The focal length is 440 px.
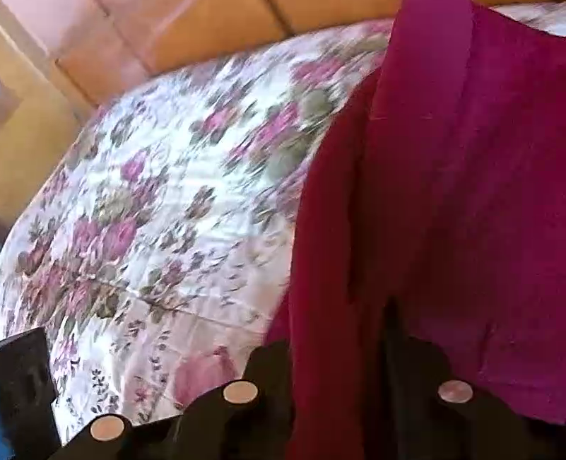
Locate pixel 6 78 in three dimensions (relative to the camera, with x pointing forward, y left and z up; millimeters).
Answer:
(1929, 1543, 781)

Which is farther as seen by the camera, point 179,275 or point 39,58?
point 39,58

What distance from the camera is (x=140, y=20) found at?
2.414 ft

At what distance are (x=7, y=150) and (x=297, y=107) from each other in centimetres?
220.7

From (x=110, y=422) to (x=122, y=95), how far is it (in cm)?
77.7

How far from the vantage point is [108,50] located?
0.87 meters

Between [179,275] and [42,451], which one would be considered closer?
[42,451]

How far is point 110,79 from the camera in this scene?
0.97 m

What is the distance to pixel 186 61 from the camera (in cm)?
78.4

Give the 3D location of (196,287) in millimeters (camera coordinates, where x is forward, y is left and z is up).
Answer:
(367, 75, -50)

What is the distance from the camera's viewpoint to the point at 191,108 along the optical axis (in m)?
0.57

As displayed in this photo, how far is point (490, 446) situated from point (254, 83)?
0.49 meters

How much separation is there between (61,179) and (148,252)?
347 mm

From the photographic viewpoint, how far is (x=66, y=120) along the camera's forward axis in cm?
223.6

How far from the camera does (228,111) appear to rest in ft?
1.65

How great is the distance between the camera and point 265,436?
0.248 feet

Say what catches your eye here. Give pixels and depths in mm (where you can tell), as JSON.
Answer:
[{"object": "bedspread", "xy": [164, 190], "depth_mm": 491}, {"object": "garment", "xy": [553, 225]}]

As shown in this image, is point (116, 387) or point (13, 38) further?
point (13, 38)
